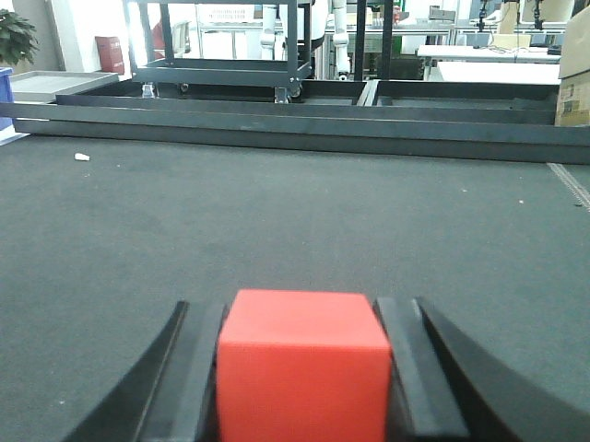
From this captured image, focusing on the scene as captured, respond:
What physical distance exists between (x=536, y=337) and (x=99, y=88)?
165.9 cm

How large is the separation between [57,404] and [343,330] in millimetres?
424

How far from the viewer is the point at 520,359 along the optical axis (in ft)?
1.51

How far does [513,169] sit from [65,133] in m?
1.04

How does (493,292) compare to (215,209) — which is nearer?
(493,292)

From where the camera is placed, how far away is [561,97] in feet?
3.47

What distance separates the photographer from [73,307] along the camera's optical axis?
0.54 meters

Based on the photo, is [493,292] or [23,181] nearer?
[493,292]

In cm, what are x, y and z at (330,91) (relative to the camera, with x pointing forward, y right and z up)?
(186.7, 14.2, 46.4)

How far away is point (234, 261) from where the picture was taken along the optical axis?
0.63 metres

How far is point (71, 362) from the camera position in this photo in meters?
0.46

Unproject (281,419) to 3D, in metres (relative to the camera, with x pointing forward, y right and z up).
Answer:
(0.088, -0.003, -0.041)

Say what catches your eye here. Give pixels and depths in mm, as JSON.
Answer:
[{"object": "dark mat", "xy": [295, 212], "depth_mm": 764}, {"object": "magnetic block", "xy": [301, 364], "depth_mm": 86}]

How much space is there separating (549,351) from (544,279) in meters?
0.14

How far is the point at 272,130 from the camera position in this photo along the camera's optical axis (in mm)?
1032

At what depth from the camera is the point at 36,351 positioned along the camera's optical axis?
0.48m

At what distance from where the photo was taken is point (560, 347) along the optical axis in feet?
1.55

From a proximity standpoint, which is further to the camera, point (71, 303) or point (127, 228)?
point (127, 228)
